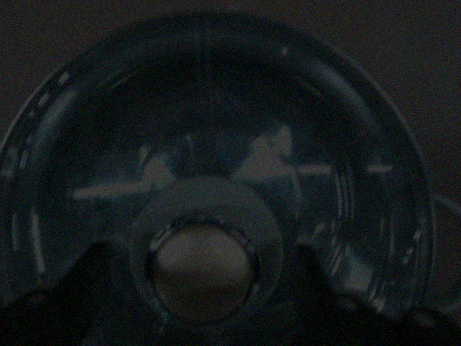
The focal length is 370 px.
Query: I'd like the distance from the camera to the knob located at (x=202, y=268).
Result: 5.5 inches
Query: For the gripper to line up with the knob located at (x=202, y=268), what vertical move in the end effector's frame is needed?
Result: 0.5 inches up
